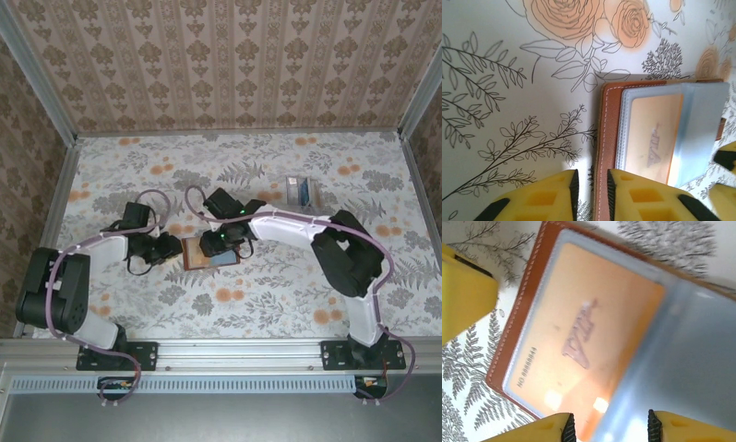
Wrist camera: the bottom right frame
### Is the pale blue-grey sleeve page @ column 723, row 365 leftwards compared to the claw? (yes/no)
No

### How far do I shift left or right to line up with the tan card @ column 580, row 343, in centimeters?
Left: 1.4 centimeters

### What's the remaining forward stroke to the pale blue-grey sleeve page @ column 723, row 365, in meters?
0.017 meters

